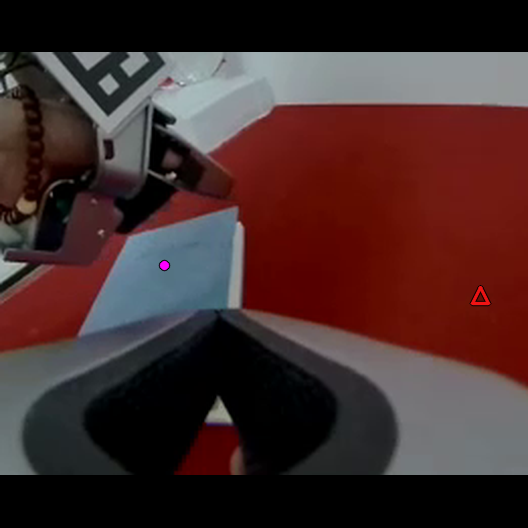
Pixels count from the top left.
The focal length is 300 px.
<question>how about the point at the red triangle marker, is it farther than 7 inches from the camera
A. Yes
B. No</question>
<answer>A. Yes</answer>
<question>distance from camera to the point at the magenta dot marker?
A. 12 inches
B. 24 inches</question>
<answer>A. 12 inches</answer>
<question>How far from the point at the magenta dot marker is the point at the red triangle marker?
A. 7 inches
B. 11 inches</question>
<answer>B. 11 inches</answer>
